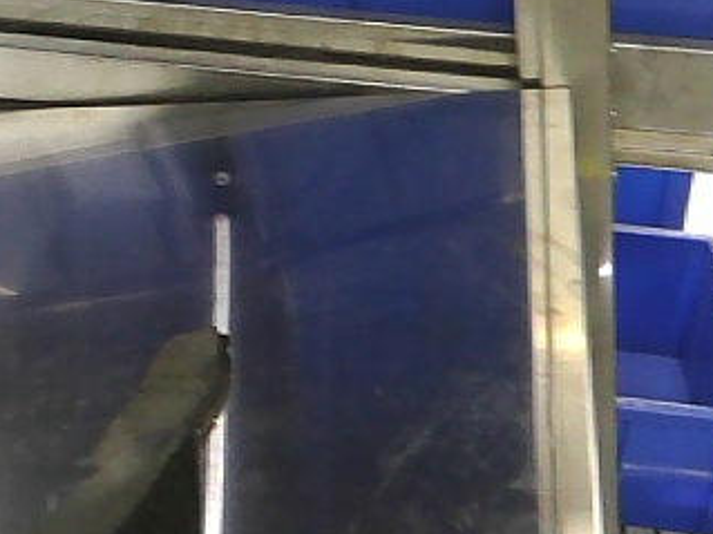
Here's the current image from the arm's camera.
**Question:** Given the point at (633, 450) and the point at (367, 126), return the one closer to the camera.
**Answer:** the point at (367, 126)

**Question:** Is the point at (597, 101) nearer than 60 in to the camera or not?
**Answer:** yes

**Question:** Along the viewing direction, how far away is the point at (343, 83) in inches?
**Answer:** 32.3 in

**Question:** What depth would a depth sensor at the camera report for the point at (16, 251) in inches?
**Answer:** 25.8 in

